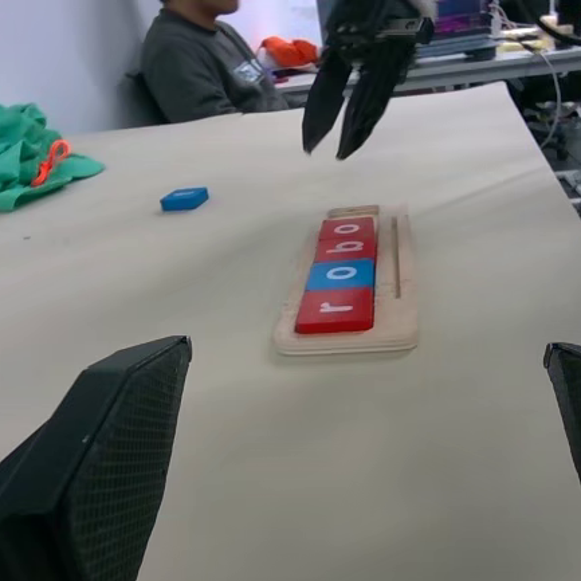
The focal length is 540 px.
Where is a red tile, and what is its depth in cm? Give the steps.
Location: (345, 309)
Edge pixels: (300, 313), (373, 308)
Span in the image = √((373 - 300)² + (313 - 308)²) = 73 px
Real span ≈ 3.0 cm
Depth = focal length × real span / span in the image = 540 × 3.0 / 73 = 22.2 cm
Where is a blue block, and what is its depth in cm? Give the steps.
Location: (356, 274)
Edge pixels: (309, 276), (374, 273)
Span in the image = √((374 - 309)² + (276 - 273)²) = 65 px
Real span ≈ 3.0 cm
Depth = focal length × real span / span in the image = 540 × 3.0 / 65 = 24.9 cm
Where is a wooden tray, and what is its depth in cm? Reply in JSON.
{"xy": [395, 307], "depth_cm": 22.2}
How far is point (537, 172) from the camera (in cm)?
37.9
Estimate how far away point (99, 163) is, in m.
0.58
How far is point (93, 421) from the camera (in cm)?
6.5
